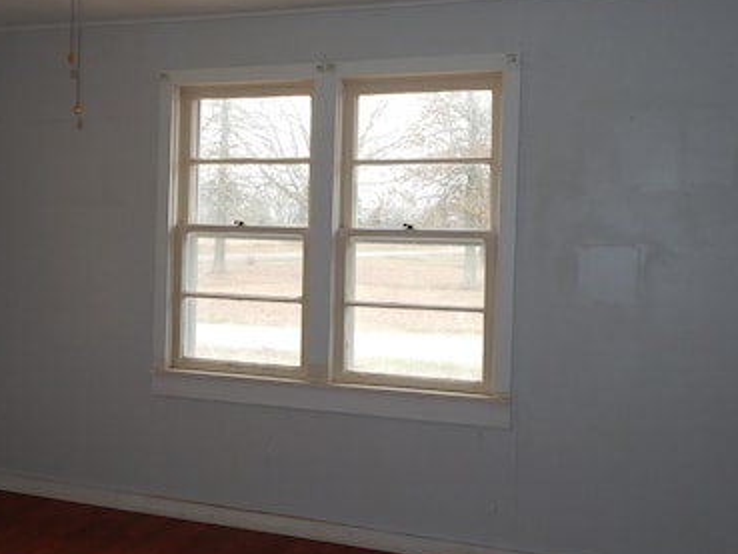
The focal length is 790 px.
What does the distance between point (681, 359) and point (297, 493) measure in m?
1.88

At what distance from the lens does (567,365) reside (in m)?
3.52

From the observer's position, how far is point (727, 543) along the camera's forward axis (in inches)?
133

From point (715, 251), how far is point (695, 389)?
22.7 inches

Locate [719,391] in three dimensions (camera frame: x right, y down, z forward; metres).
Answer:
(1.43, 0.46, 3.35)

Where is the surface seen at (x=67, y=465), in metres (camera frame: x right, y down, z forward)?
(-1.64, 1.02, 4.25)

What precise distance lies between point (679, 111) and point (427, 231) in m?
1.20

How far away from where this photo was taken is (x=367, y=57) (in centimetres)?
370

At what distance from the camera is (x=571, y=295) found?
11.5ft

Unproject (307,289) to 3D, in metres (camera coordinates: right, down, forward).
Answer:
(-0.31, 0.06, 3.86)

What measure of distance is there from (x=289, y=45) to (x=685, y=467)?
2606mm

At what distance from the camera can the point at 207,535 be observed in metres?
3.88

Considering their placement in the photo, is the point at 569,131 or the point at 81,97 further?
the point at 81,97

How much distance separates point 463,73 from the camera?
3604mm

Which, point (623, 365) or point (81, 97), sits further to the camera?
point (81, 97)

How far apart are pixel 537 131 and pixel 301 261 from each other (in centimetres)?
129

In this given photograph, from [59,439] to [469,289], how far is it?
238cm

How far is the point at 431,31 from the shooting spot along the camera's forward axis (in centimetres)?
361

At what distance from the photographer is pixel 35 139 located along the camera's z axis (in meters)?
4.21

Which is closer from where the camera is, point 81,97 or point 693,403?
point 693,403

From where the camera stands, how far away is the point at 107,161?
4097 mm
